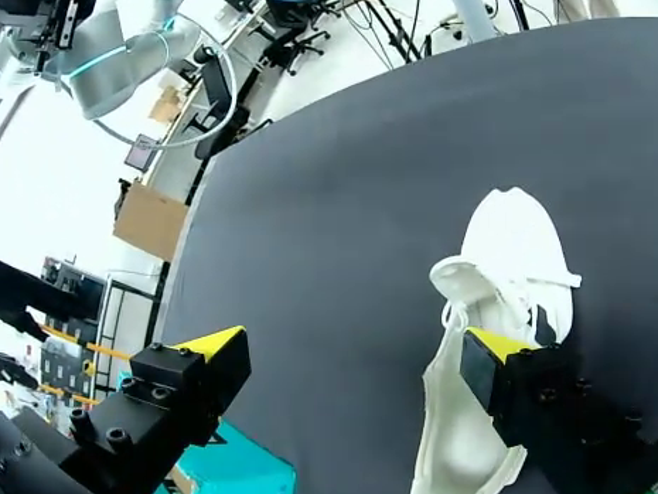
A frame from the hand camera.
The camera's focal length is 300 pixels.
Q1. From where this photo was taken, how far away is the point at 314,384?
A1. 36.0 centimetres

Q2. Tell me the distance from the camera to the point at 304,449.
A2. 32.9 centimetres

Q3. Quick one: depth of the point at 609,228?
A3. 19.1 centimetres

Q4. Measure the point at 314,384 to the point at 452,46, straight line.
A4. 195.9 centimetres

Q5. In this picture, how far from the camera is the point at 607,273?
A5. 18.3 centimetres

